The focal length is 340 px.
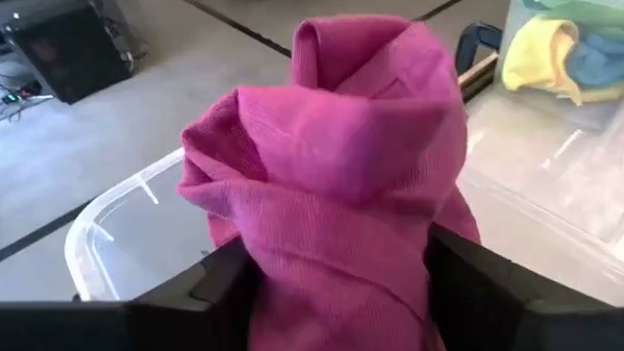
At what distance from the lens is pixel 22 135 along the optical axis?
80.22 inches

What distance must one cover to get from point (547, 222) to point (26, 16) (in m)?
2.638

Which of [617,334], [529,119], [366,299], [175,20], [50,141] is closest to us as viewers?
[617,334]

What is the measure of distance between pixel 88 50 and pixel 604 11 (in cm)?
258.6

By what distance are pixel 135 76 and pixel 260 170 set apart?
268.5 cm

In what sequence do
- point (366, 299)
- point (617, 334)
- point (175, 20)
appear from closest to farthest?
point (617, 334)
point (366, 299)
point (175, 20)

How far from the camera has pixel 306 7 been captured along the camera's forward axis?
290.7 centimetres

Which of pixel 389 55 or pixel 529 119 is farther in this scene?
pixel 529 119

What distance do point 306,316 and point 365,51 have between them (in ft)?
0.223

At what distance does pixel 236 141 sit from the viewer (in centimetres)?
8.7

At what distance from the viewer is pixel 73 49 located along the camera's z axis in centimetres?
210.6

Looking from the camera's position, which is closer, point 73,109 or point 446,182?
point 446,182

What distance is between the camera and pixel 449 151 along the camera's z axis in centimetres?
8.1

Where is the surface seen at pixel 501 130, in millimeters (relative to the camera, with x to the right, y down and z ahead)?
(238, -56, 418)

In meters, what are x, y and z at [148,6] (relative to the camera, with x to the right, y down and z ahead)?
(-1.578, -1.629, 3.269)

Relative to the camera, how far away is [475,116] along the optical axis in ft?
1.450

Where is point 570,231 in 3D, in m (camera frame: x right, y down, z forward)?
(0.248, 0.054, 0.315)

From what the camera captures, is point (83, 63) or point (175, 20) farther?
point (175, 20)

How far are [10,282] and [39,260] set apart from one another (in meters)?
0.112

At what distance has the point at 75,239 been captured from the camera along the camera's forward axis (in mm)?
205

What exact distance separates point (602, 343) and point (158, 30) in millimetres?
3366

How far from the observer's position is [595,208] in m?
0.328

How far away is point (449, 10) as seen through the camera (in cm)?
260.6
